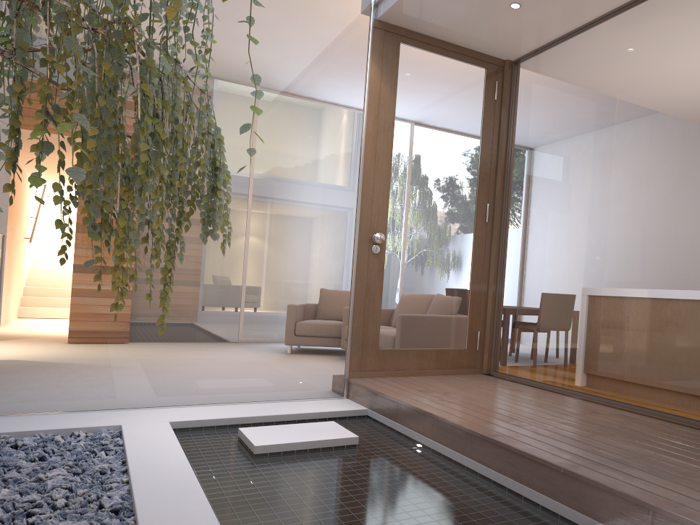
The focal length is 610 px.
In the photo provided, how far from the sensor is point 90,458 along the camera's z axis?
117 inches

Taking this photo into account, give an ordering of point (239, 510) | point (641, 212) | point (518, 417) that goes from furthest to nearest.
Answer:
point (641, 212) → point (518, 417) → point (239, 510)

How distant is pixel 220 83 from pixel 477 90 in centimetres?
181

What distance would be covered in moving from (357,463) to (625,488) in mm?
1347

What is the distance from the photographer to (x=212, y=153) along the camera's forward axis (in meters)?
2.00

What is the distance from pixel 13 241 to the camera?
371cm

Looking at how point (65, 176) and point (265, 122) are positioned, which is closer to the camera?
point (65, 176)

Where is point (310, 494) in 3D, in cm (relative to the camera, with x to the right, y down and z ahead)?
(-13, 90, 242)

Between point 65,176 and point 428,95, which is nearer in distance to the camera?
point 65,176

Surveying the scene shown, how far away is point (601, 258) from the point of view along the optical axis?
3.54 meters

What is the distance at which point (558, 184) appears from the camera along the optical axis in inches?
159

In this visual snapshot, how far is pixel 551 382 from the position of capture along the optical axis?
3.90m

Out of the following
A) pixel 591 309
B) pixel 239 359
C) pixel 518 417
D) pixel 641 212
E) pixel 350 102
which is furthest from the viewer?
pixel 350 102

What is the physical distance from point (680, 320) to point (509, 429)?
1119mm

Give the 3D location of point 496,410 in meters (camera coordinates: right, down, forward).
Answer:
(0.78, 0.79, 3.16)

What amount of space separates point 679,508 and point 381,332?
2.87m

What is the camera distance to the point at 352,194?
14.1 feet

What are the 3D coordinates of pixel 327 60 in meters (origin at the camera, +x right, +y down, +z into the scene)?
(-0.15, -1.32, 4.27)

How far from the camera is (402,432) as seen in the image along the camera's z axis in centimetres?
341

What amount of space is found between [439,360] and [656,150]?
2.16 metres

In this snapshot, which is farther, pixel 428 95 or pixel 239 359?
pixel 428 95

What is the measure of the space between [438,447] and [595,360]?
1.21 metres

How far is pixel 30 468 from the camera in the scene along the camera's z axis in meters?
2.77
